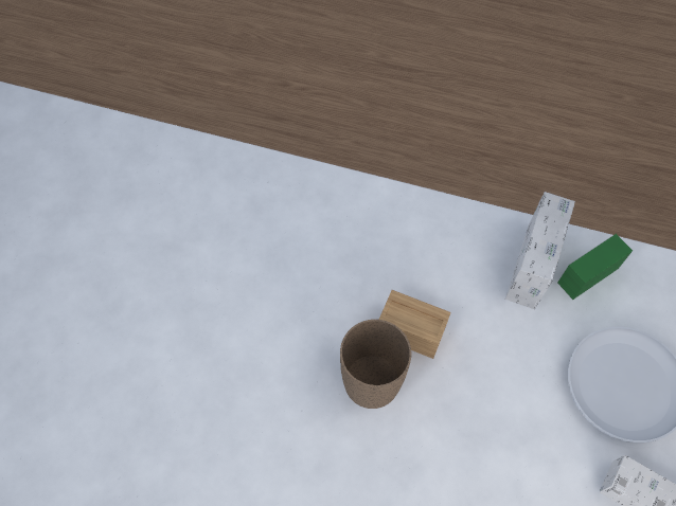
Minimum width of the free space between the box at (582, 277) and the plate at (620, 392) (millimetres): 61
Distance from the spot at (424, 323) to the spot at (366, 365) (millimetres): 109
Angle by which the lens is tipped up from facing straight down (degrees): 27
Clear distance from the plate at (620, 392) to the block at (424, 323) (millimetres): 184
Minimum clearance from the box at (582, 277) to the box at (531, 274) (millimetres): 22
